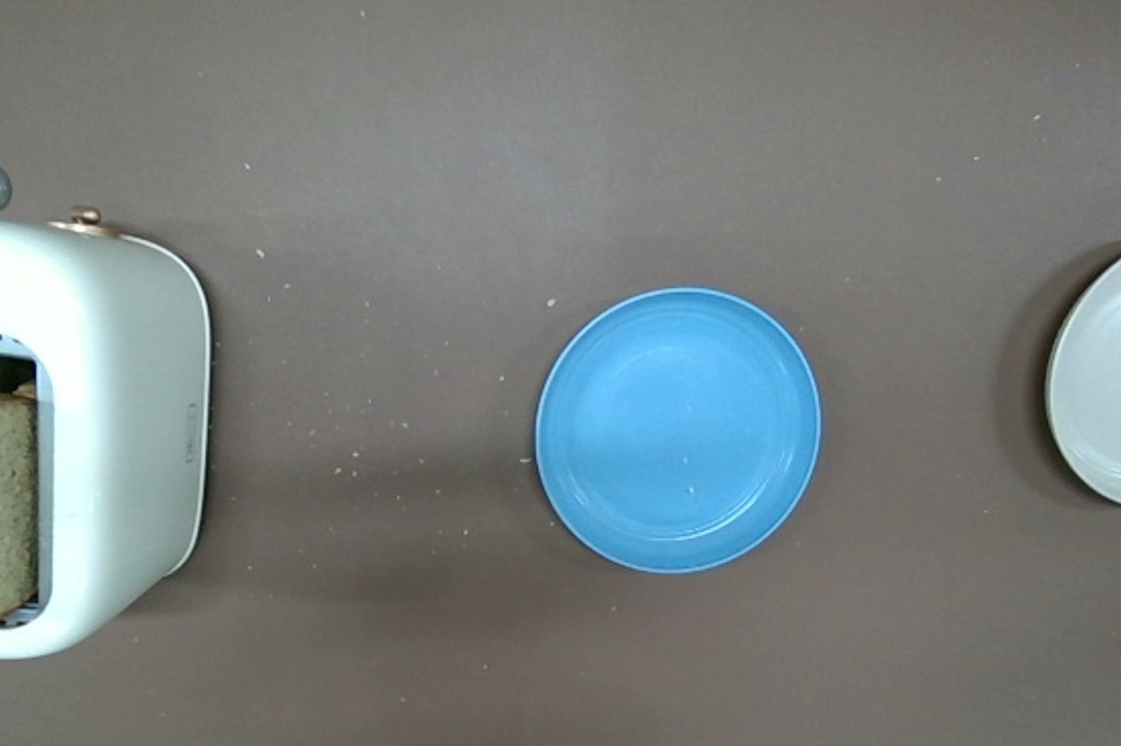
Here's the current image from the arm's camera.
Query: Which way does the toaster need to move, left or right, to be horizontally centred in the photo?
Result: Right.
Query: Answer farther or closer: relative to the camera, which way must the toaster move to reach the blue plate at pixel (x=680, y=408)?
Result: Farther.
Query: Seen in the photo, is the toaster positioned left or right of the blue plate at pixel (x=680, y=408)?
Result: Left.
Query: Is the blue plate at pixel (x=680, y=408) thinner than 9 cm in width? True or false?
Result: False.
